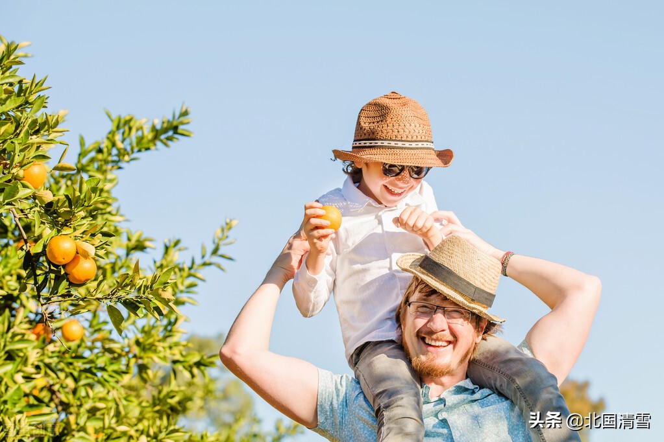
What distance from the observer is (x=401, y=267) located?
3.78 m

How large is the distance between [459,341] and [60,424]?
198 centimetres

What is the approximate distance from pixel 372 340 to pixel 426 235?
0.55 meters

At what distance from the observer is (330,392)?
3818 mm

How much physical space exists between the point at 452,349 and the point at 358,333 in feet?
1.50

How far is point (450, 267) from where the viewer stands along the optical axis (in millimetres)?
3723

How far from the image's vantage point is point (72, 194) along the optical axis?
10.5 feet

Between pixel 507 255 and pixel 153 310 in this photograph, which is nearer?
pixel 153 310

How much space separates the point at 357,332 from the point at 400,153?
2.82ft

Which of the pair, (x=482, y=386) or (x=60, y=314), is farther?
(x=482, y=386)

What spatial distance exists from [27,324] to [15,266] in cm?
53

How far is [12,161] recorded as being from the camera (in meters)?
3.02

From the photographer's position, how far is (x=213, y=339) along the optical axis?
98.2 ft

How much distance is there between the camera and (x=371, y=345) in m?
3.84

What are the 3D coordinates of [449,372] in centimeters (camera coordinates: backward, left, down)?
(-375, -52, 67)

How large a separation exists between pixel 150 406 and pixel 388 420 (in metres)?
2.07

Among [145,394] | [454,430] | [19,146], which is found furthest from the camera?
[145,394]

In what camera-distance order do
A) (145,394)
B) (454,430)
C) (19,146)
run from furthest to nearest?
1. (145,394)
2. (454,430)
3. (19,146)

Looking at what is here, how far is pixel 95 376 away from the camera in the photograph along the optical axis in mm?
4316

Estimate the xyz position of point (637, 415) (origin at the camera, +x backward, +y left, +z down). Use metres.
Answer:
(-4.51, -1.61, 1.03)

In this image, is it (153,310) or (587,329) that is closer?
(153,310)

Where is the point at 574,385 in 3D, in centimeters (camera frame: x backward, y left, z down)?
(-2769, -787, 536)

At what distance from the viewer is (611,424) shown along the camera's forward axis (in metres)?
4.39
